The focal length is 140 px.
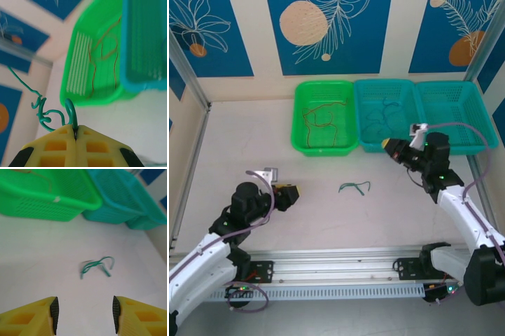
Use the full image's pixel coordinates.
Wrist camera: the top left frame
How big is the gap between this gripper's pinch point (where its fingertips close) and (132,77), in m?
0.178

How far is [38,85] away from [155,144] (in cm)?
75.5

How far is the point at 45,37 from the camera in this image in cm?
70.0

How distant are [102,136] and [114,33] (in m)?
0.451

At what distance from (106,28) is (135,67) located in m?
0.314

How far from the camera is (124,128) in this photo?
1.085ft

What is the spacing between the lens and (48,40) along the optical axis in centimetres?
71.9

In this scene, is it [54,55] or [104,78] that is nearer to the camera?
[104,78]

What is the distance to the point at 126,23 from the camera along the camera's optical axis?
27.8 cm

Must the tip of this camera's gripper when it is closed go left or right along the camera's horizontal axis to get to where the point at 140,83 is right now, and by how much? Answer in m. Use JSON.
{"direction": "right", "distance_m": 0.091}

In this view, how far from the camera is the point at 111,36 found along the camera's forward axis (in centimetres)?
47.9

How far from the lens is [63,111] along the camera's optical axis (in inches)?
23.46

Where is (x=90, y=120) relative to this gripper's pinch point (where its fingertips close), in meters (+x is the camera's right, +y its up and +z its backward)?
(0.027, -0.083, -0.340)

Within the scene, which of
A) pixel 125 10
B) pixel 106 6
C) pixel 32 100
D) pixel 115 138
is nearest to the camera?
pixel 125 10

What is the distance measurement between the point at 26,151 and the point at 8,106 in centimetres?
79.7

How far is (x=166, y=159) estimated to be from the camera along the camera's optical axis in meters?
0.245

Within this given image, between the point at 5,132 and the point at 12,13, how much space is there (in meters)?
0.596

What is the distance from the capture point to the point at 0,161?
667 millimetres

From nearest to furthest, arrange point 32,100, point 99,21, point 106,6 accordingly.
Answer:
point 106,6 < point 99,21 < point 32,100

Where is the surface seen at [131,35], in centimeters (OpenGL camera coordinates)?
(9.4, 9.6, -27.4)

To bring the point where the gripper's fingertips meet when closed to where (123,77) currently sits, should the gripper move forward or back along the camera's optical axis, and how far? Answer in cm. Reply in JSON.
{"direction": "forward", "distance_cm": 14.5}

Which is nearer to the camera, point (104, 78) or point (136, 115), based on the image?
point (136, 115)

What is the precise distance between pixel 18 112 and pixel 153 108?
2.355 ft

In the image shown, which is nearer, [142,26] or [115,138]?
[142,26]

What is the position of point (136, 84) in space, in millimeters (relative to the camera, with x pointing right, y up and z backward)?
(83, -1, -217)

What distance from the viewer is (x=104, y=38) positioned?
51.0cm

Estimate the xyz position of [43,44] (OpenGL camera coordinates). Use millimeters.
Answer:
(-226, 221, -763)
